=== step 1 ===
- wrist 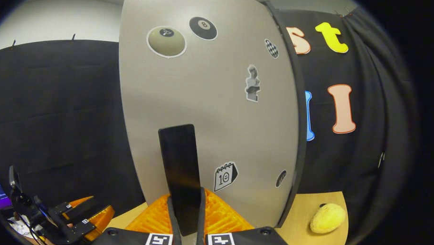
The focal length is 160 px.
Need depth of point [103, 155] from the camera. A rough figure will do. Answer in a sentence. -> It's about 786 mm away.
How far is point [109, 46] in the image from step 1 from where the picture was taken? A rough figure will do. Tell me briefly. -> Looks like 796 mm.
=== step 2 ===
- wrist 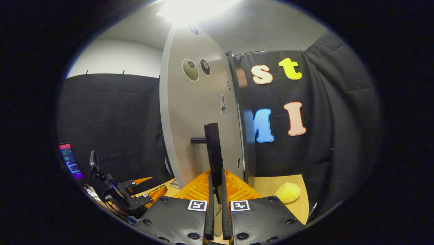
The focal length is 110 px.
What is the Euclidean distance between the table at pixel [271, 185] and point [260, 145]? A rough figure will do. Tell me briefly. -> Straight line: 374 mm.
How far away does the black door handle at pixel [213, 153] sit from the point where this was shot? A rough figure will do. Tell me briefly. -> Roughly 124 mm.
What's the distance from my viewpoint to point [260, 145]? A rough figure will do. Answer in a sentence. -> I'd estimate 808 mm.
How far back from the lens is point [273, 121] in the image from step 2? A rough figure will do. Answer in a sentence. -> Its depth is about 763 mm.
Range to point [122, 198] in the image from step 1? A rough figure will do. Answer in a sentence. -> Its depth is about 839 mm.
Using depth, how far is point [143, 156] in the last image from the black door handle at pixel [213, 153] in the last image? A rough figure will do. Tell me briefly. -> approx 1258 mm
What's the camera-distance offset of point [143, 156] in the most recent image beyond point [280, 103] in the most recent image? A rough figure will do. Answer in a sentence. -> That's about 250 mm.
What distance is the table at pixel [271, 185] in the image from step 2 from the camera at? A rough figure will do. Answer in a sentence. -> That's 571 mm.
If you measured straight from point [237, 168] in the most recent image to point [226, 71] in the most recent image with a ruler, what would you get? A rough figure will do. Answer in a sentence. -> I get 392 mm.
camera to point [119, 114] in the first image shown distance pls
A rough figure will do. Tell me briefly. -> Estimated at 874 mm.
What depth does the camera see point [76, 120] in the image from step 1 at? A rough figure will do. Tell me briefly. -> About 662 mm.
